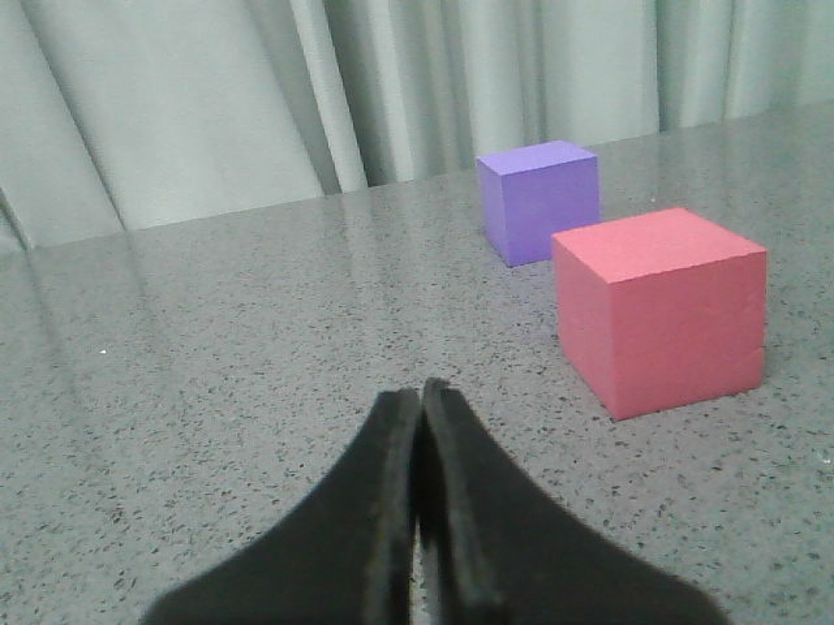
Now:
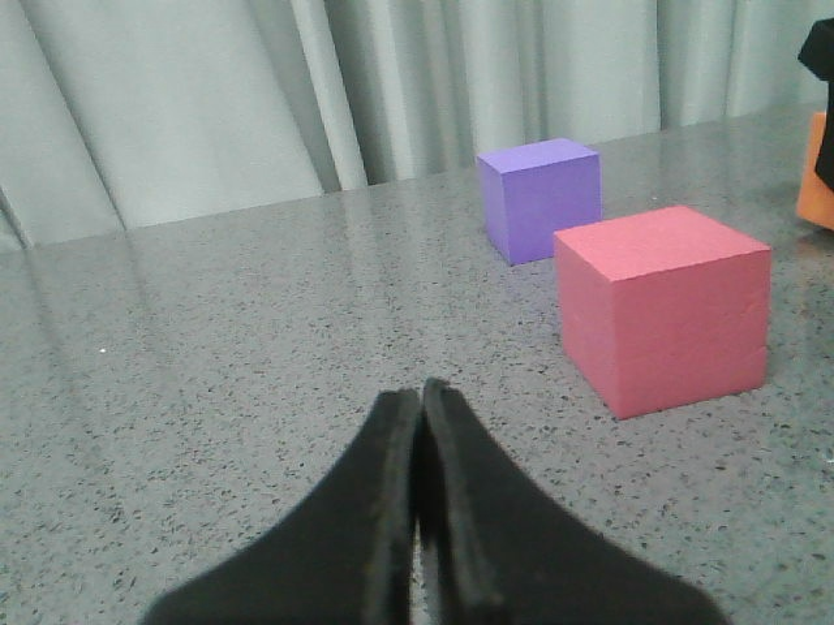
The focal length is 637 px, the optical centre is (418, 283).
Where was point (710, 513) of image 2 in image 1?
[707, 513]
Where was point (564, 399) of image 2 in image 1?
[562, 400]
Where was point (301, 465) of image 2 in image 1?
[301, 466]
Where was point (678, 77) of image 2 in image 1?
[677, 79]
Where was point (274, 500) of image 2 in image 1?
[274, 501]
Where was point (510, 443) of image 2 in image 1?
[508, 443]
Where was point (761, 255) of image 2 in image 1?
[758, 257]
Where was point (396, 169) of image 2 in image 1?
[396, 171]
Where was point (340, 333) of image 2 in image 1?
[340, 335]
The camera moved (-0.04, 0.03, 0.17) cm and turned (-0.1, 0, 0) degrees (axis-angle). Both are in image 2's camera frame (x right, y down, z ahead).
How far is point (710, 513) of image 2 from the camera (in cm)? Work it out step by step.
In image 1: (707, 513)
Lens distortion: small
With the camera's turn undone = (707, 513) rotated by (0.1, 0, 0) degrees = (707, 512)
Disparity in x = 707 - 710 = -3 px, too small to triangulate
Estimated depth ≈ 19.6 cm
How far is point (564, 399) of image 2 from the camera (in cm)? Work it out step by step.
In image 1: (562, 400)
Lens distortion: small
With the camera's turn undone = (562, 400) rotated by (0.1, 0, 0) degrees = (562, 399)
Disparity in x = 562 - 564 = -2 px, too small to triangulate
Estimated depth ≈ 26.0 cm
